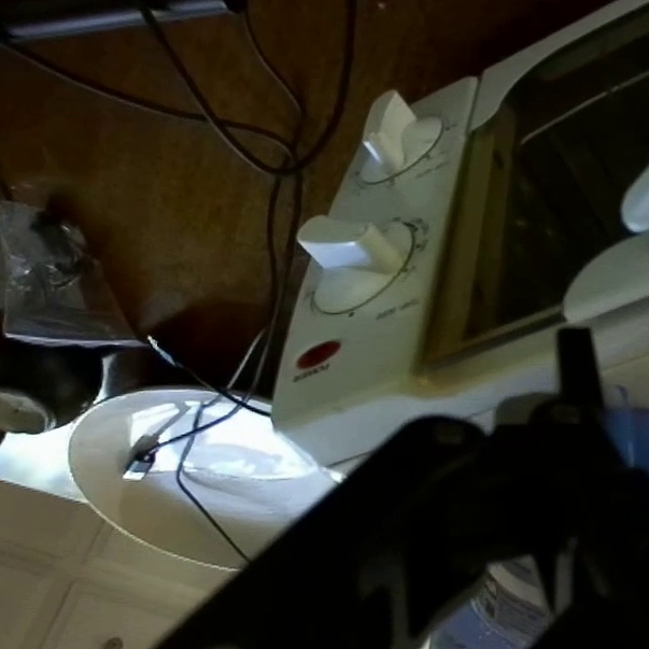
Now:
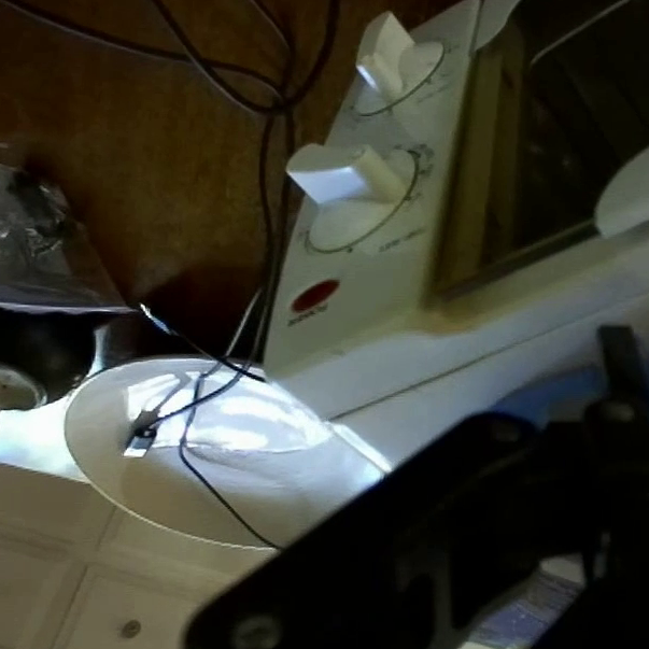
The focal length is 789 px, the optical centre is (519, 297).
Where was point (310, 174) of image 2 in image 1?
[317, 244]
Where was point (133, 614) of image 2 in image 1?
[116, 630]
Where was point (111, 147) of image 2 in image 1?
[130, 193]
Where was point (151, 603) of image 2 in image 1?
[133, 620]
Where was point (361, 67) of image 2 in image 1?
[366, 141]
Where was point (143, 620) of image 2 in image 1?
[125, 637]
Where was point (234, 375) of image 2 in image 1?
[233, 406]
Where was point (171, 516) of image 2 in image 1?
[165, 537]
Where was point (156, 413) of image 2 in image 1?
[156, 439]
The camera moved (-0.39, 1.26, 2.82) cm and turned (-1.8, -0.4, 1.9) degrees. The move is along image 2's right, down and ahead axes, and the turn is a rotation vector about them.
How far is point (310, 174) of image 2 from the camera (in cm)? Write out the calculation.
Same point in image 1: (317, 244)
Lens distortion: small
Without the rotation = (317, 244) rotated by (1.8, 0.4, -1.9) degrees = (320, 226)
Parallax in y = 226 - 174 = 52 px
Pixels from centre = 226 - 297 = -71 px
Depth = (focal length × move down - pixels from centre × move ahead) / parallax = (789 × 1.26 - (-71) × 2.82) / 52 = (994.14 - (-200.22)) / 52 = 1194.36 / 52 = 23.0 cm
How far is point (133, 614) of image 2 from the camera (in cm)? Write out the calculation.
Same point in image 1: (116, 630)
Lens distortion: small
Without the rotation = (116, 630) rotated by (1.8, 0.4, -1.9) degrees = (139, 613)
Parallax in x = 139 - 133 = 6 px, too small to triangulate
Depth by eye ≈ 147.7 cm
